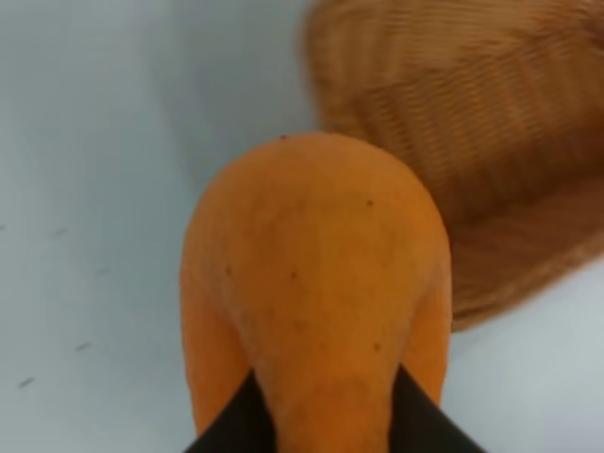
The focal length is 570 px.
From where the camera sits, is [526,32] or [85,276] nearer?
[85,276]

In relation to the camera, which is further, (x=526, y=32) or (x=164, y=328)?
(x=526, y=32)

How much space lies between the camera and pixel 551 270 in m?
0.307

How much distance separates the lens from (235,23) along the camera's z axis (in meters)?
0.381

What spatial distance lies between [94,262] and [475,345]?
0.820ft

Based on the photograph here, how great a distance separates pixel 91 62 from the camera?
1.167 feet

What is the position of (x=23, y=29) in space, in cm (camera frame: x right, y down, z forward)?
(-17.2, -12.1, 35.0)

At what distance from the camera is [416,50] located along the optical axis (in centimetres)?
36.9

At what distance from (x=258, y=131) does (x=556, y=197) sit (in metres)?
0.201

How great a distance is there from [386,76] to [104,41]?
0.179 metres

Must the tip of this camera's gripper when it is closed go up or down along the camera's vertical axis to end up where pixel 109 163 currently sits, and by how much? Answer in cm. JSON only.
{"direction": "up", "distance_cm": 7.0}

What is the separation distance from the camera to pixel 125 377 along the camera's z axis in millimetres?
329

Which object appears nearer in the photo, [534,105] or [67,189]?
[67,189]

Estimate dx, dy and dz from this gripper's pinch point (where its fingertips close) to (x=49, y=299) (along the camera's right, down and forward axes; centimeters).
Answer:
(-15.0, 0.9, 20.4)

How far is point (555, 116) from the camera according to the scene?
1.325 feet

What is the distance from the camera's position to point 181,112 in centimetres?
36.3

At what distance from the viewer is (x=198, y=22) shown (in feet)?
1.231

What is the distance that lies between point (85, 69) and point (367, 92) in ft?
0.578

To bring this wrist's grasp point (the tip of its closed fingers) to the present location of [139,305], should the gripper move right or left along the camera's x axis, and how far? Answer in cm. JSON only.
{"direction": "left", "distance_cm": 10.2}

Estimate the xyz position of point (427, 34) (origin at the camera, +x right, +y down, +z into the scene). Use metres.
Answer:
(0.077, -0.124, 0.366)

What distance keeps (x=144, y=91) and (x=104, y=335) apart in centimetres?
15.1

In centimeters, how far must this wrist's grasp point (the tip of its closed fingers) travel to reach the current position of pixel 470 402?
29.0

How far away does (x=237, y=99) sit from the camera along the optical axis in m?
0.372

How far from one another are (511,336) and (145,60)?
0.992 feet

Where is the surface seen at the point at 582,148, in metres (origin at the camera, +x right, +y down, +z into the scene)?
(0.193, -0.057, 0.404)
